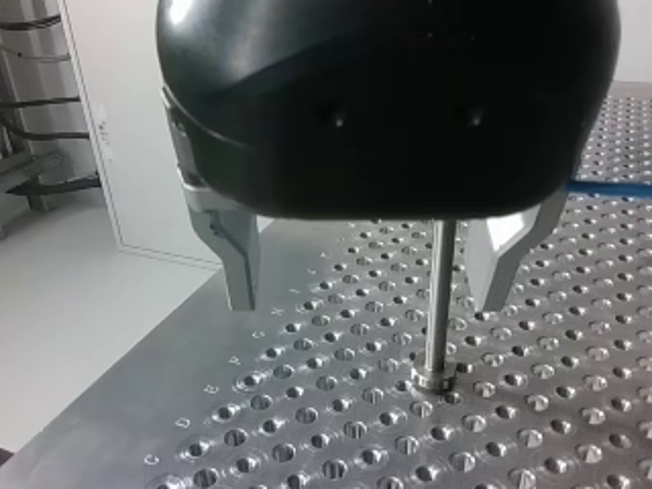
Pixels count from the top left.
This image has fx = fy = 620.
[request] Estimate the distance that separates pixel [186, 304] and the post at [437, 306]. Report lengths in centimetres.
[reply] approx. 13.5 cm
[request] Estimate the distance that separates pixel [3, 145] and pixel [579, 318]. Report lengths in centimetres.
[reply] approx. 198.8 cm
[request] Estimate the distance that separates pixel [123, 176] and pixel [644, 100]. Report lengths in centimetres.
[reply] approx. 132.5 cm
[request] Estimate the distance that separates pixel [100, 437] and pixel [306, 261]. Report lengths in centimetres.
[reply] approx. 15.0 cm
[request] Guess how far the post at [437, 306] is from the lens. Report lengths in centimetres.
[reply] approx. 23.7 cm
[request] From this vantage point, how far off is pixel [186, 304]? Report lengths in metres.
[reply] approx. 0.311 m
